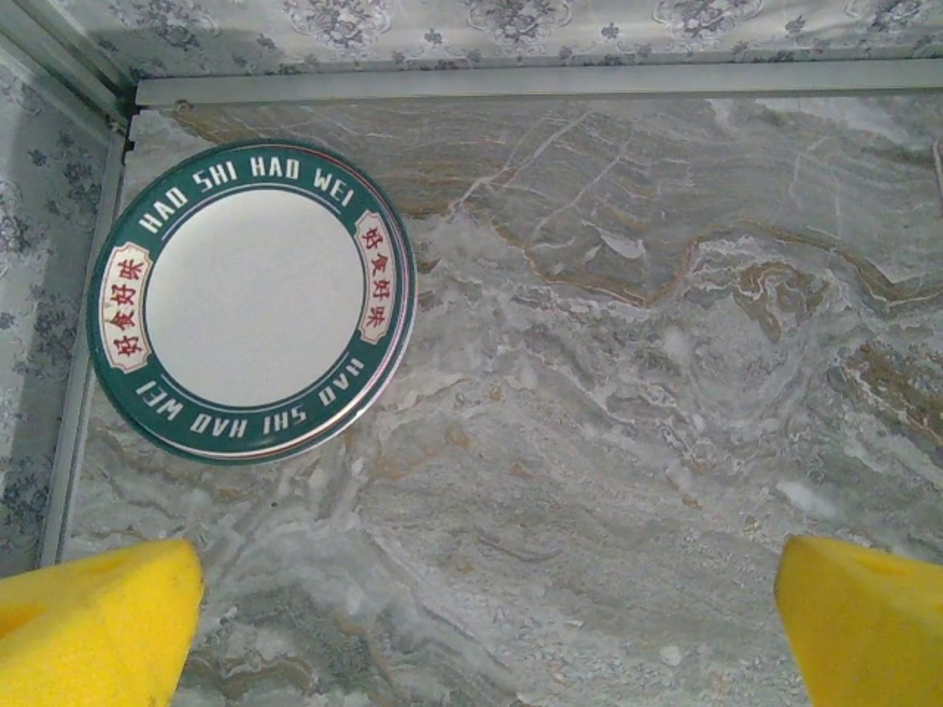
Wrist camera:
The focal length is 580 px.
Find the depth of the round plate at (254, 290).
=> ~34.1 cm
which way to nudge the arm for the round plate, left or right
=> left
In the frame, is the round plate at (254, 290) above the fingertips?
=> yes
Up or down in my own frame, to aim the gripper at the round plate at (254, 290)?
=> down
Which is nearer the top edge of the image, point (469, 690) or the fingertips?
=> the fingertips
